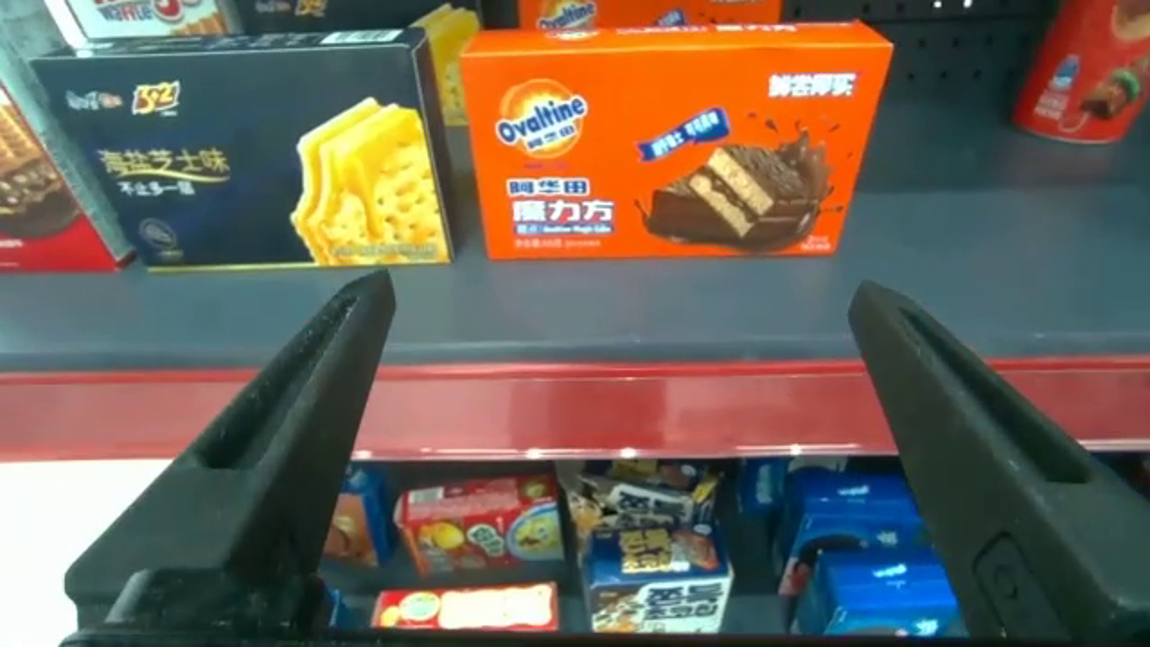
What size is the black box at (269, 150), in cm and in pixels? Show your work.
Real size ≈ 16.5 cm
Opposite edges: (86, 156), (443, 145)
Apparent size = √((443 − 86)² + (156 − 145)²) = 357 px
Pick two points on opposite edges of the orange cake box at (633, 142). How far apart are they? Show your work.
Real size ≈ 17.4 cm
Opposite edges: (473, 145), (866, 138)
Apparent size = √((866 − 473)² + (145 − 138)²) = 393 px
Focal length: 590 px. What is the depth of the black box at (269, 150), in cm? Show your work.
Distance from the camera = focal length × real size / apparent size = 590 × 16.5 / 357 = 27.3 cm
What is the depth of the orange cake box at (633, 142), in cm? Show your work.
Distance from the camera = focal length × real size / apparent size = 590 × 17.4 / 393 = 26.1 cm
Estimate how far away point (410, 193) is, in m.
0.28
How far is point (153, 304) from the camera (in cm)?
28.5
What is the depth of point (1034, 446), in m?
0.08
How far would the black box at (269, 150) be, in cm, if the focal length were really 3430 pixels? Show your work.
Distance from the camera = focal length × real size / apparent size = 3430 × 16.5 / 357 = 158.5 cm
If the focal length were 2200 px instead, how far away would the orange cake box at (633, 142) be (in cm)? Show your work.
Distance from the camera = focal length × real size / apparent size = 2200 × 17.4 / 393 = 97.4 cm
